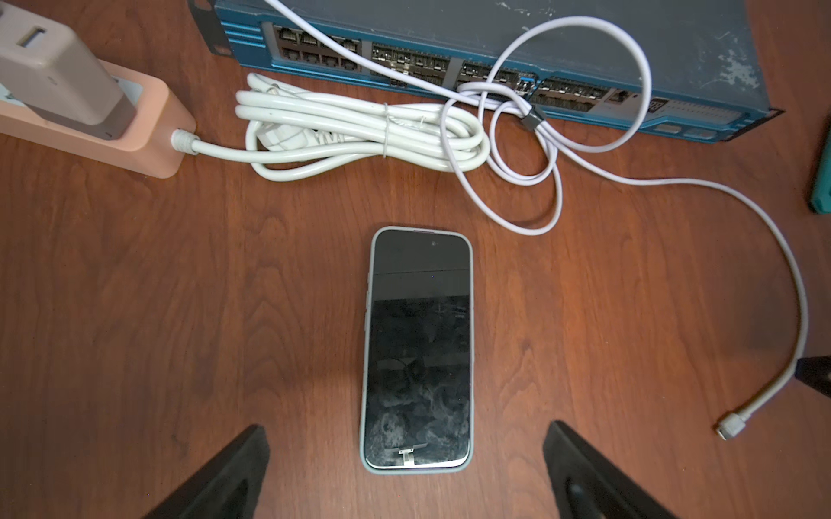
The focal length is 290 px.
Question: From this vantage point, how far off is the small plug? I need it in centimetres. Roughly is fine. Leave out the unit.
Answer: 23

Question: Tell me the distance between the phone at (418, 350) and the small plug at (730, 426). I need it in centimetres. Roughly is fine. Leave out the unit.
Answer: 26

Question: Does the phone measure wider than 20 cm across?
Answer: no

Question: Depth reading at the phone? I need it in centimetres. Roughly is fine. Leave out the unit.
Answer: 20

